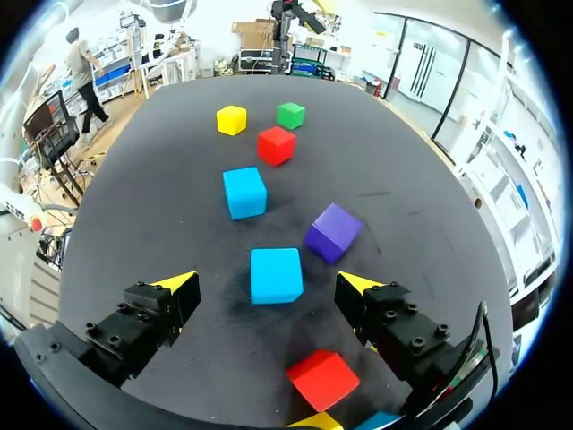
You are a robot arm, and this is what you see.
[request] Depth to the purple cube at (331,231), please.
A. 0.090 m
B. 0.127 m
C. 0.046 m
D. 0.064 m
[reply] B
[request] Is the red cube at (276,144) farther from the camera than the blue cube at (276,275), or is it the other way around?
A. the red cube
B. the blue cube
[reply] A
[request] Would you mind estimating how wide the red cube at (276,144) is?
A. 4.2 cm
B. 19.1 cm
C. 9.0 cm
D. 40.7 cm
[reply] A
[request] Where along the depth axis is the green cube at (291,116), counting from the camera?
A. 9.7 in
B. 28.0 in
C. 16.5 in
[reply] A
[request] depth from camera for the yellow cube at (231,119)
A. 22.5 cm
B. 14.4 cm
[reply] A
